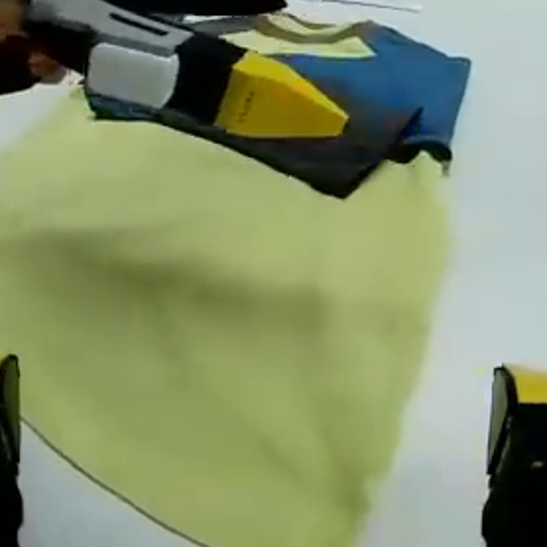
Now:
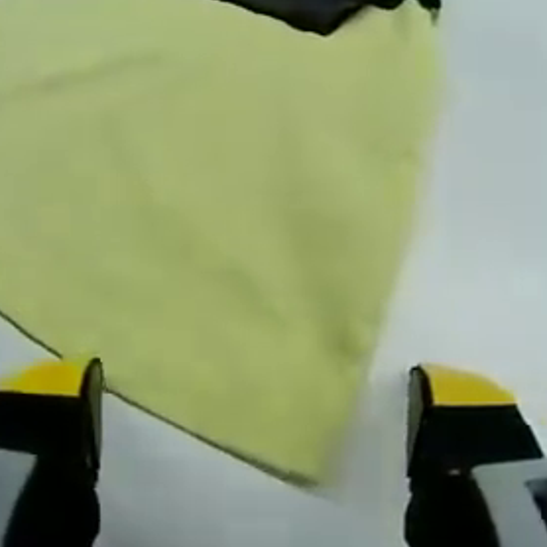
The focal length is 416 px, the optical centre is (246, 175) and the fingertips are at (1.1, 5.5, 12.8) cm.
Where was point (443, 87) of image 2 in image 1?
[451, 248]
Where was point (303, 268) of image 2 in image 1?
[321, 435]
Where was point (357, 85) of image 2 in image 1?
[371, 255]
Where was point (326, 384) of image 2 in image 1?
[336, 525]
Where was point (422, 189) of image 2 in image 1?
[426, 357]
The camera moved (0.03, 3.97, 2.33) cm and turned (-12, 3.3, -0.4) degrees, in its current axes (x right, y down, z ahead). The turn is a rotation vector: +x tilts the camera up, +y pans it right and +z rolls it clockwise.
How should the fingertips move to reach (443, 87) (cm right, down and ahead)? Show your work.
Same point in image 1: (451, 248)
Lens distortion: too large to triangulate
Estimated depth: about 18.3 cm
Right of the camera: about 9.6 cm
Down from the camera: about -4.3 cm
Offset = (right, down, depth) - fingertips = (9.6, -4.3, 18.3) - (1.1, 5.5, 12.8) = (8.5, -9.8, 5.5) cm
Between the fingers? no
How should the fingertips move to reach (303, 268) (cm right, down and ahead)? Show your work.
Same point in image 1: (321, 435)
Lens distortion: too large to triangulate
Estimated depth: about 13.8 cm
Right of the camera = (x - centre x) * depth / focal length = (303 - 246) * 13.8 / 416 = 1.9 cm
Down from the camera = (y - centre y) * depth / focal length = (268 - 175) * 13.8 / 416 = 3.1 cm
Offset = (right, down, depth) - fingertips = (1.9, 3.1, 13.8) - (1.1, 5.5, 12.8) = (0.8, -2.4, 1.0) cm
Between the fingers? no
